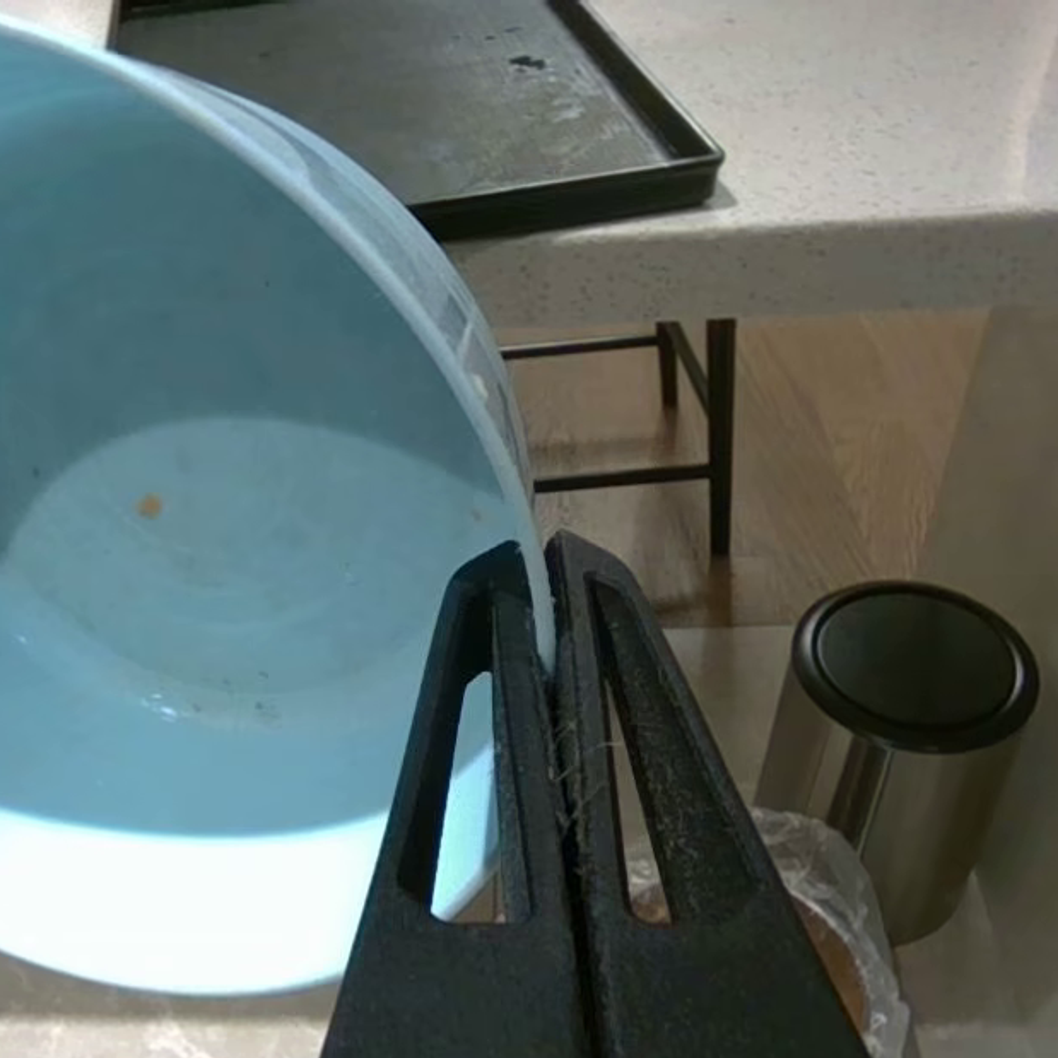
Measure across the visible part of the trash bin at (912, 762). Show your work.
Actual size ≈ 19.6 cm
Endpoints: (776, 712), (996, 794)
Size in the image = √((996 − 776)² + (794 − 712)²) = 235 px
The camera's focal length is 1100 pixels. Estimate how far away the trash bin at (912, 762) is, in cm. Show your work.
Distance = focal length × actual size / size in the image = 1100 × 19.6 / 235 = 91.7 cm
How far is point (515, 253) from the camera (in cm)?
41.1
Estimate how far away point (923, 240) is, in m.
0.406
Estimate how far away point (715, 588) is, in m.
1.508
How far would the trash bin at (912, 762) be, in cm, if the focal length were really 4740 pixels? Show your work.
Distance = focal length × actual size / size in the image = 4740 × 19.6 / 235 = 395.3 cm
